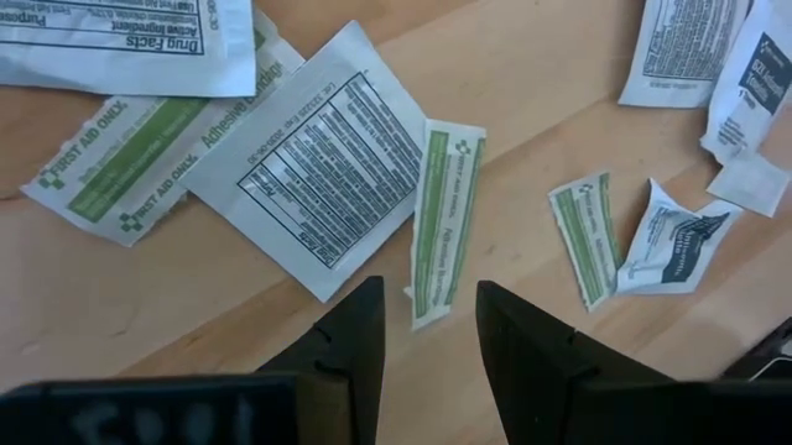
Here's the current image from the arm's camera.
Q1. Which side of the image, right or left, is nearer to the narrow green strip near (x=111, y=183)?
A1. Left

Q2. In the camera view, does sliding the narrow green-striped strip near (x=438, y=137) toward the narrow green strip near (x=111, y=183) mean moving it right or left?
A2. Left

